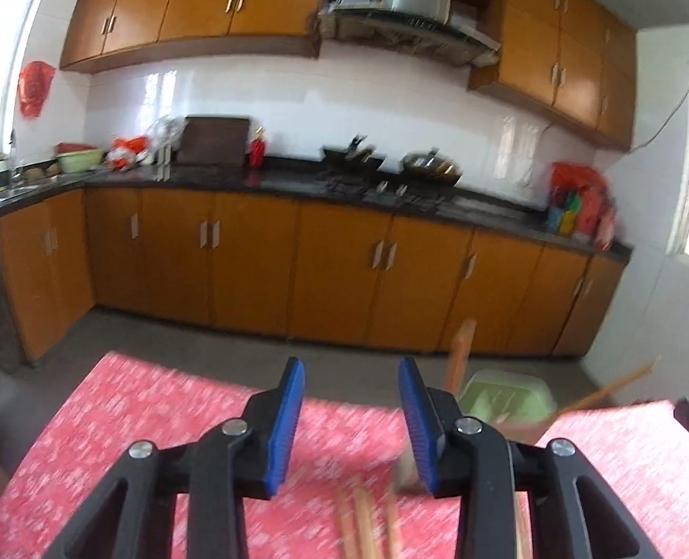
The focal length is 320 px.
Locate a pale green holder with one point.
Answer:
[504, 398]

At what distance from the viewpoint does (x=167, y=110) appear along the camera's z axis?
151.6 centimetres

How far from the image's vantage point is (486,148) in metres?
1.667

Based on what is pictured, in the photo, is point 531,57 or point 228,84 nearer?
point 531,57

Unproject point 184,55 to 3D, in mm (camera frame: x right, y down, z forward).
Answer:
(-919, -1284, 1334)

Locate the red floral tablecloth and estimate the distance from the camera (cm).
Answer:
(130, 404), 32.7 cm

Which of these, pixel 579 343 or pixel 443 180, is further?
pixel 579 343

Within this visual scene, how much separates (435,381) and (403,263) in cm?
57.6

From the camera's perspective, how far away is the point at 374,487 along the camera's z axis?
11.86 inches

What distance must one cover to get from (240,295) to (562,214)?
74.07 inches

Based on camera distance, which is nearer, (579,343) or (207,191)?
(207,191)

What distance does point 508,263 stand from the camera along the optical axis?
1.365m

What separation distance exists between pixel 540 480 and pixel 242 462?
0.264 feet

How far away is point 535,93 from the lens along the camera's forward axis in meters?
1.219

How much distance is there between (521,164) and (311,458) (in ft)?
6.601

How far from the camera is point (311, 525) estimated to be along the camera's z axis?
0.247 metres

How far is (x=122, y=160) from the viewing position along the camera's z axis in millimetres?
1427

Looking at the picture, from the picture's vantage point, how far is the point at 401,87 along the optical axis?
5.031ft

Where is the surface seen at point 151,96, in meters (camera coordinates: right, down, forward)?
(-1.179, -1.126, 1.467)
